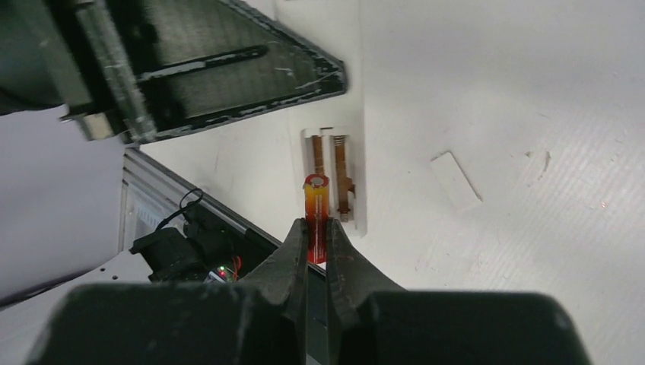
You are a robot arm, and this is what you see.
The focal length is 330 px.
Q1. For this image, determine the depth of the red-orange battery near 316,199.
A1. I'd say 13.2 centimeters.

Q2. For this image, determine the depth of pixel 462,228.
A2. I'd say 34.7 centimeters.

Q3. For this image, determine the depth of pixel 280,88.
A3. I'd say 13.8 centimeters.

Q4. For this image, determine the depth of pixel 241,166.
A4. I'd say 50.3 centimeters.

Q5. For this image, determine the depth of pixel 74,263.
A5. I'd say 69.5 centimeters.

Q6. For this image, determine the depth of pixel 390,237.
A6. I'd say 39.2 centimeters.

